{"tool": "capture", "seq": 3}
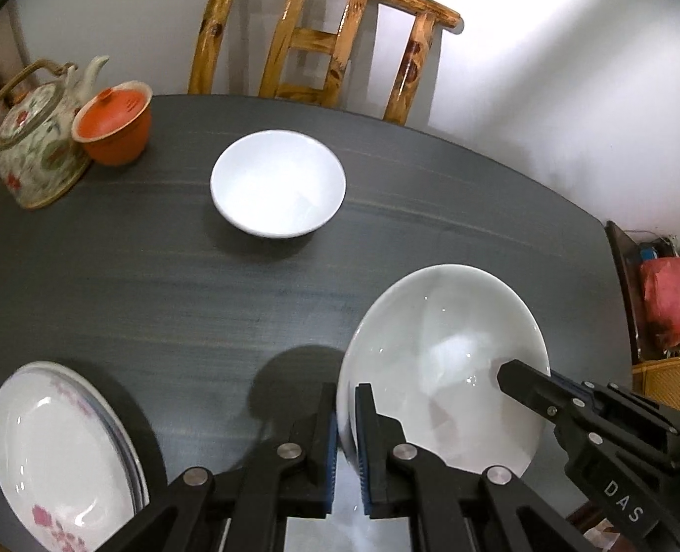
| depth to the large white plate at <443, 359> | 145 millimetres |
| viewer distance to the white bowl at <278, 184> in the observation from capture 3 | 277 millimetres |
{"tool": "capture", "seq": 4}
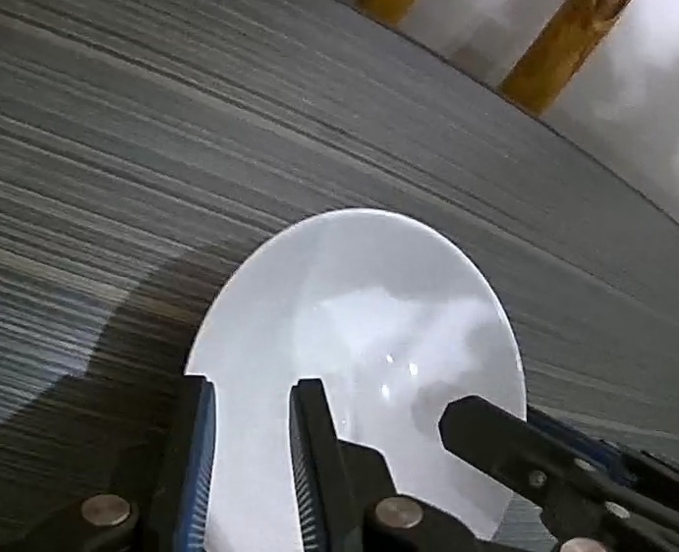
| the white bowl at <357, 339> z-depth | 190 millimetres |
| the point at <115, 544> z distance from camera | 72 millimetres |
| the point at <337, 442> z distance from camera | 101 millimetres |
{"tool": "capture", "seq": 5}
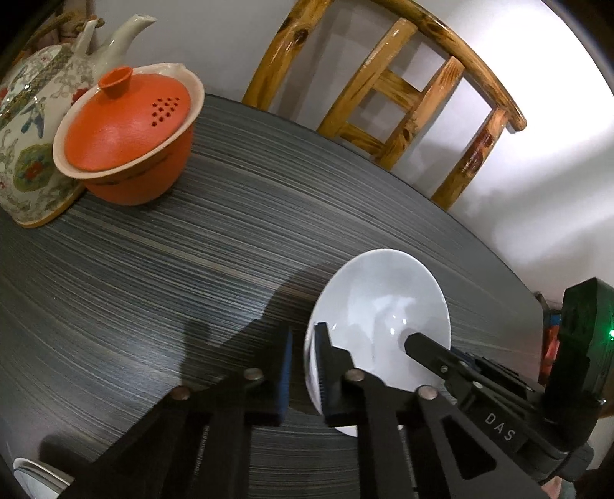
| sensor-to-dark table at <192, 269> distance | 138 millimetres |
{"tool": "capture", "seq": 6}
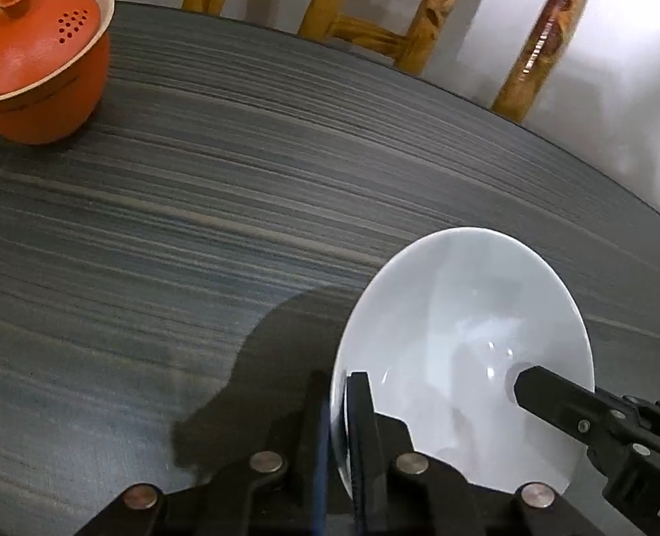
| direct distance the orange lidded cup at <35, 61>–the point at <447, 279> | 192 millimetres |
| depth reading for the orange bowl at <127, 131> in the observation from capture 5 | 70 millimetres |
